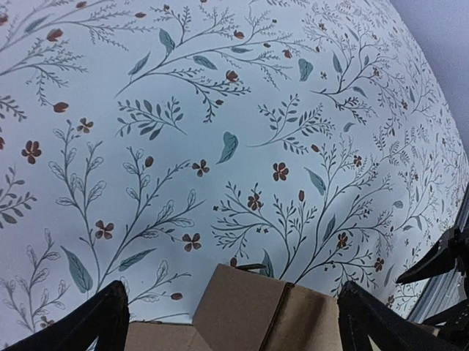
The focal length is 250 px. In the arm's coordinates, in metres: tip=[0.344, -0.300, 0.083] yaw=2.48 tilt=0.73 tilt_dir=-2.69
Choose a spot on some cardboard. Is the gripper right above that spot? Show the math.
Cardboard: pixel (248, 311)
Spot straight below the gripper: (190, 266)
Gap right in the image ≈ 0.017 m
Gap up in the image ≈ -0.015 m
Image right, in the arm's axes = (cos(yaw), sin(yaw)) = (cos(2.48), sin(2.48)) = (-0.789, 0.614)
Image up, in the arm's axes = (-sin(yaw), cos(yaw)) = (-0.614, -0.789)
Move = gap right × image right + gap up × image up = 0.017 × (-0.789, 0.614) + (-0.015) × (-0.614, -0.789) = (-0.004, 0.022) m
Goal = tip + move = (0.344, -0.300) + (-0.004, 0.022) = (0.340, -0.278) m
Length of the move = √((-0.004)² + 0.022²) = 0.022 m
Lined up (within 0.02 m)? 0.022 ≥ 0.02, so no
